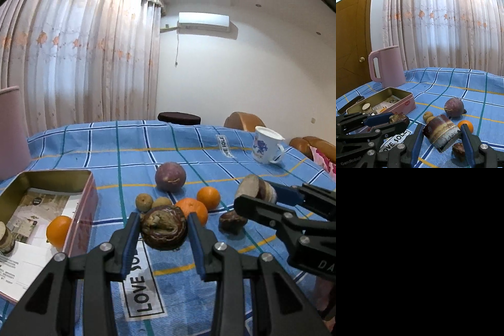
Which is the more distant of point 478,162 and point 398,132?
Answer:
point 398,132
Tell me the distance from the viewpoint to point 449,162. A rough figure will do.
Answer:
13 cm
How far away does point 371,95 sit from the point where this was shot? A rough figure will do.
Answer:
35 cm
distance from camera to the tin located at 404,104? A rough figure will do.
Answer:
28 cm
